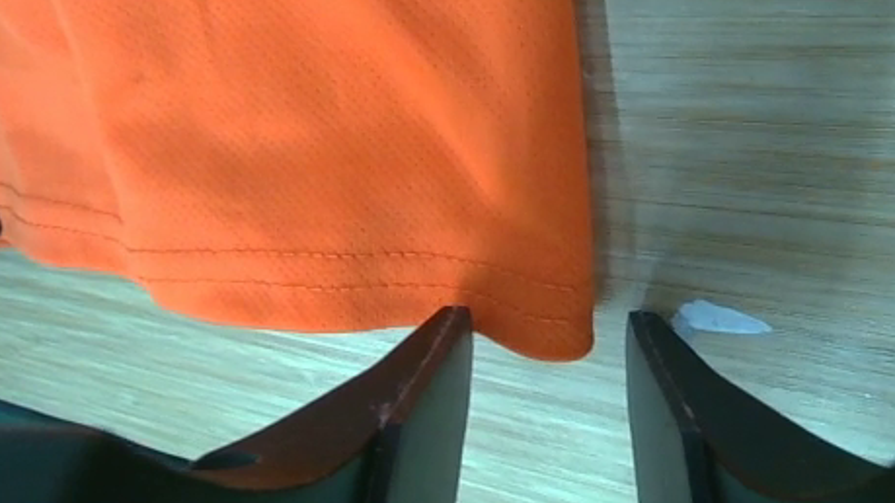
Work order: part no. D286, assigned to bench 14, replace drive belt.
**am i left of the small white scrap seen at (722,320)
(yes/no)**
Yes

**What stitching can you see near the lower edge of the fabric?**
Two roughly parallel lines of stitching run along the hem.

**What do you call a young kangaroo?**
A young kangaroo is called a joey.

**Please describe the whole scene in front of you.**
A piece of orange cloth with a sewn hem lies on a pale surface with streaky, wood-like grain. My two dark gripper fingers reach in from the bottom, on either side of the cloth's lower corner. A small whitish scrap lies on the surface near the finger on the right.

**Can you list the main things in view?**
I can see a piece of orange fabric, a small pale scrap, a surface with wood-like grain, and the two dark fingers of my gripper.

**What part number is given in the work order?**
D286

